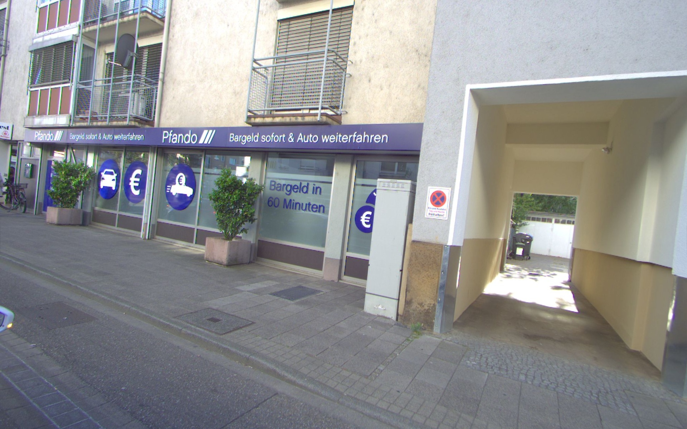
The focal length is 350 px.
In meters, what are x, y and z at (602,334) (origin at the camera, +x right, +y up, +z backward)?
(4.11, -1.69, -5.65)

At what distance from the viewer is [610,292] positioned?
6.69 meters

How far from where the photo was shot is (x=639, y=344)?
4.91 m

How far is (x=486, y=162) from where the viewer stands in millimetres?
6412

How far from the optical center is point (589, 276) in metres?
9.23

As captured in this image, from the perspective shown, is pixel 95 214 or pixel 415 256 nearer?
pixel 415 256

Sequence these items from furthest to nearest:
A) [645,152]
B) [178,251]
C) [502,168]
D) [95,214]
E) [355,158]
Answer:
[95,214], [502,168], [178,251], [355,158], [645,152]

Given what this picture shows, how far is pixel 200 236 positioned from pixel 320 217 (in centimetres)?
353

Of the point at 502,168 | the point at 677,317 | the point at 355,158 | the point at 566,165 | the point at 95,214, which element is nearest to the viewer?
the point at 677,317

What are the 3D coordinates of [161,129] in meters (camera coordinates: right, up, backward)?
(-4.58, 2.28, -8.81)

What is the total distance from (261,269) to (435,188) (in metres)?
4.28

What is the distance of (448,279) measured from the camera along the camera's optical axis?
14.7 ft

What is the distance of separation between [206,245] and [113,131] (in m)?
4.41

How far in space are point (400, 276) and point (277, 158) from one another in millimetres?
4672

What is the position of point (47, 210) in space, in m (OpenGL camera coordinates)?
(-10.68, 0.49, -12.65)

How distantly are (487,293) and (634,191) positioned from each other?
347cm

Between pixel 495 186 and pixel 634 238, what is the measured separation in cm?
321

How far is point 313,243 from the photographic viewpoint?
7.31 metres

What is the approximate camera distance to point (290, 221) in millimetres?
8534

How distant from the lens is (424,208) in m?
4.70

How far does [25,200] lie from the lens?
495 inches

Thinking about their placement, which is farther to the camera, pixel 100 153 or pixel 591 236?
pixel 100 153
